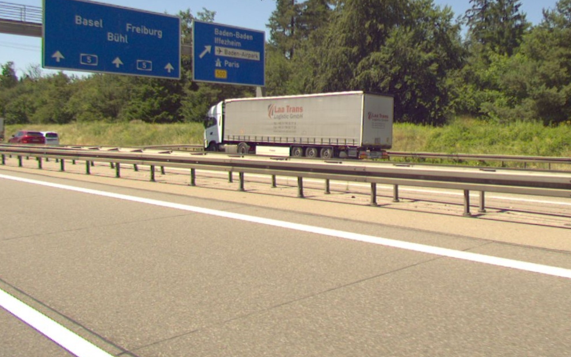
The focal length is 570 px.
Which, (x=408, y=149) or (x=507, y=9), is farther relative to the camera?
(x=507, y=9)

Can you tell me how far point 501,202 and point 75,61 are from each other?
32753 millimetres

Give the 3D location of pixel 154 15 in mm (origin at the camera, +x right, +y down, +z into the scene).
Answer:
(-9118, -11155, 40990)

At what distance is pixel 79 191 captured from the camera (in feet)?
47.3

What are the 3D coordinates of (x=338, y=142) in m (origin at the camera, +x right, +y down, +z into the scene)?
(3.06, -1.95, 32.27)

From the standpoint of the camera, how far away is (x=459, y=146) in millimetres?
33374

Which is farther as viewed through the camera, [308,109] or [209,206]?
[308,109]

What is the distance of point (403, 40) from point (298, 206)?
4596cm

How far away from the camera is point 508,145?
31739mm

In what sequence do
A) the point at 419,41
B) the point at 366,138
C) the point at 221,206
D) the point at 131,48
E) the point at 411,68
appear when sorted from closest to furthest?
the point at 221,206, the point at 366,138, the point at 131,48, the point at 411,68, the point at 419,41

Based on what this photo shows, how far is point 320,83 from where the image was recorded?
199 ft

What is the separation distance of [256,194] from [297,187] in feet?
6.39

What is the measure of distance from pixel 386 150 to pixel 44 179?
1714cm

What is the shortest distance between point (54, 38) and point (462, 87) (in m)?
37.3

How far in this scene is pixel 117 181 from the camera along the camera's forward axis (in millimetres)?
17066

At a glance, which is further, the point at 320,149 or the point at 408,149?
the point at 320,149

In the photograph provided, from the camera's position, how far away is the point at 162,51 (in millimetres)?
41483

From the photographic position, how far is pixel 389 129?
97.3ft

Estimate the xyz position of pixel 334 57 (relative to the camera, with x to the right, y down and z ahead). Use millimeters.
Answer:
(5010, -11802, 56549)

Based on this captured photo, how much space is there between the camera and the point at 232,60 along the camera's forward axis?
45.4 metres

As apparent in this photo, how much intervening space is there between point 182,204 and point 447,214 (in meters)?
5.08

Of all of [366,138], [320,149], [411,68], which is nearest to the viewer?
[366,138]

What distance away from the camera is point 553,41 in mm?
37138
